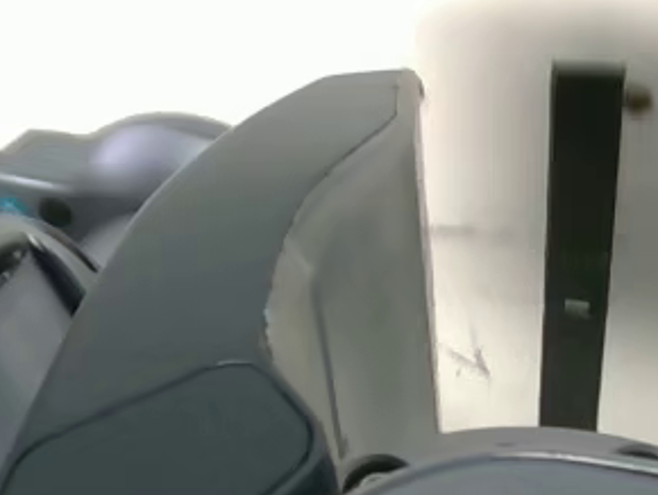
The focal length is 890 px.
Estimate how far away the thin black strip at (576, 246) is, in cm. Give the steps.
Real size ≈ 1.9 cm
Edges: (549, 245), (612, 248)
Size in the image = √((612 - 549)² + (248 - 245)²) = 63 px
Distance = focal length × real size / size in the image = 890 × 1.9 / 63 = 26.8 cm
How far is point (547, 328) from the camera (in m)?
0.287
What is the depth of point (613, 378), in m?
0.291
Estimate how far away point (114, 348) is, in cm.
7.7
